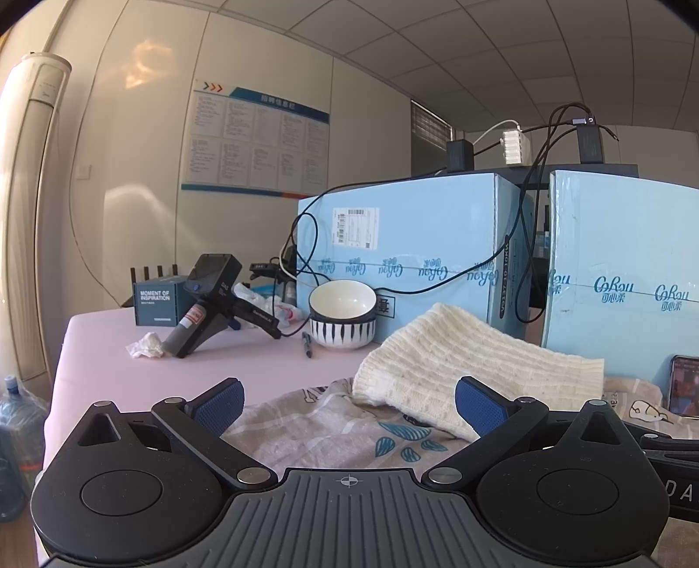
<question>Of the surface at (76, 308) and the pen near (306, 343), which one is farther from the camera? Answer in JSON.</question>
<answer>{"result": "surface at (76, 308)"}</answer>
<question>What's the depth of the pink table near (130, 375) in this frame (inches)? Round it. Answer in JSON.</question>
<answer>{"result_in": 14}</answer>
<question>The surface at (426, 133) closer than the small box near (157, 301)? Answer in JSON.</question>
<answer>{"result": false}</answer>
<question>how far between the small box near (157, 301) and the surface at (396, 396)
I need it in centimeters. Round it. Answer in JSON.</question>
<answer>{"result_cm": 57}</answer>
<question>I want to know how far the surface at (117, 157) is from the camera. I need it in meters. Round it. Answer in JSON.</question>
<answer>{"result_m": 1.39}</answer>
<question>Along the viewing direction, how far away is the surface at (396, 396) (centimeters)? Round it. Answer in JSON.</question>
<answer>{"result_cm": 28}</answer>
